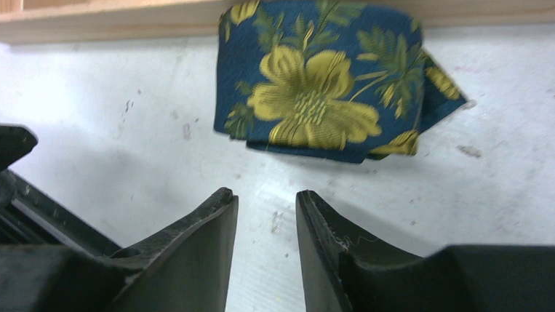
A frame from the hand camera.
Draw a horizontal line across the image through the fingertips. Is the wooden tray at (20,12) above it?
yes

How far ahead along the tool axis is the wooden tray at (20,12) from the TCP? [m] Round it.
around 0.14 metres

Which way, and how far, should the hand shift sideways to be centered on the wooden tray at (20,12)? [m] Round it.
left 0.18 metres

